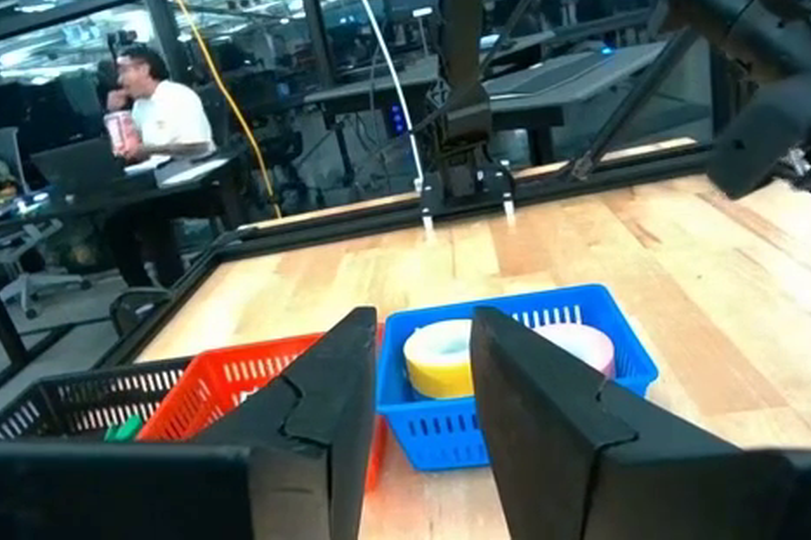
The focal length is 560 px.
Along the gripper's pointing direction, how far is the fingertip plane from the pink tape roll at x=575, y=337? (Unit: millimeters) Roughly is fine.

204 millimetres

From this vantage point, how far off is the blue basket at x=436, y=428? (Unit: millimeters) Roughly is fine.

314 millimetres

left/right distance from the fingertips to the pink tape roll at x=575, y=337
(Unit: millimeters) Roughly is fine.

right: 115 millimetres

how far left right up down to get on the blue basket
(Unit: millimeters) Roughly is fine.

right: 27 millimetres, down: 154 millimetres

Estimate the vertical offset, in the gripper's own frame, from the end-effector axis to the pink tape roll at x=575, y=337. (Unit: millimeters) Roughly is fine.

down: 121 millimetres

